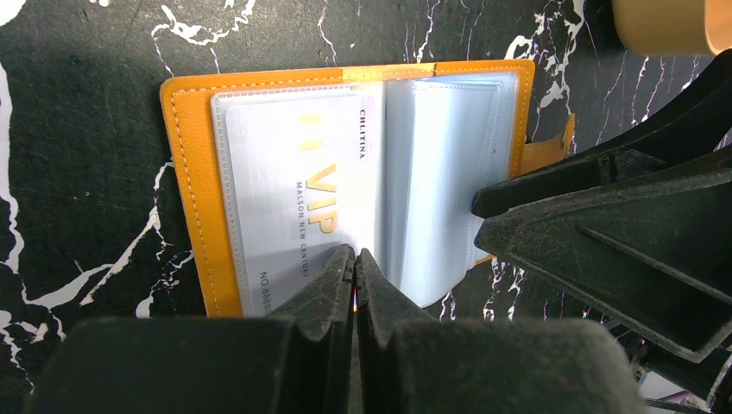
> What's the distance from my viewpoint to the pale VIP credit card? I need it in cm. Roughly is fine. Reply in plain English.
The depth is 13 cm.
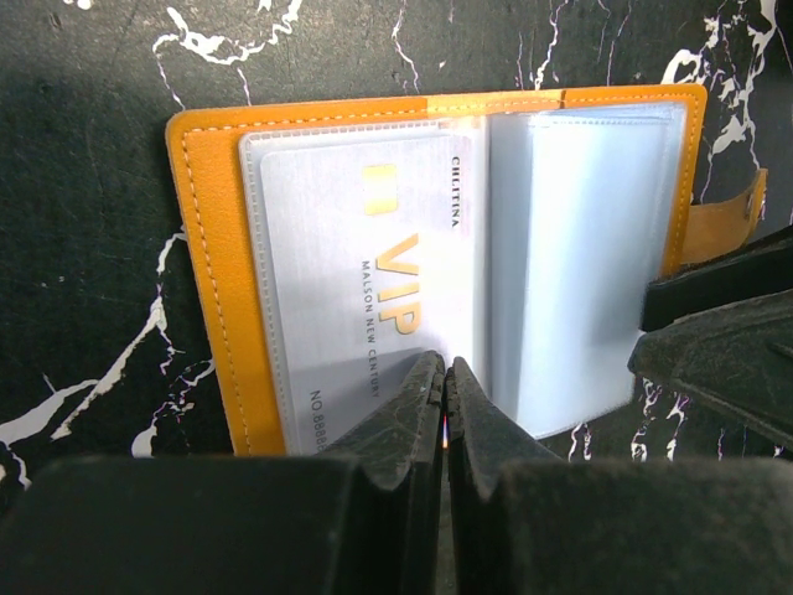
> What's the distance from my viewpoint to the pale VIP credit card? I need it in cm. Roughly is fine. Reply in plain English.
The depth is 13 cm.
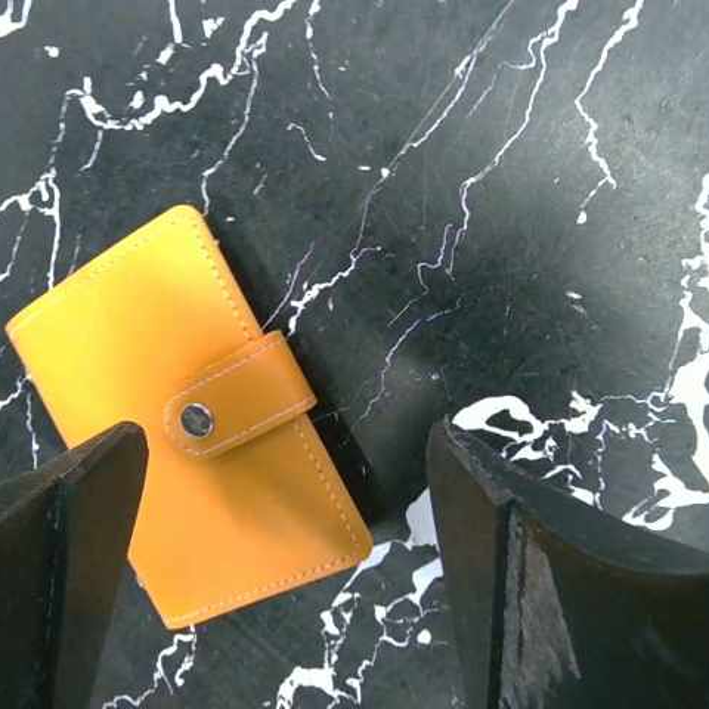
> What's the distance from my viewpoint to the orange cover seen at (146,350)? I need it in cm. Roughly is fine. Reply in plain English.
The depth is 17 cm.
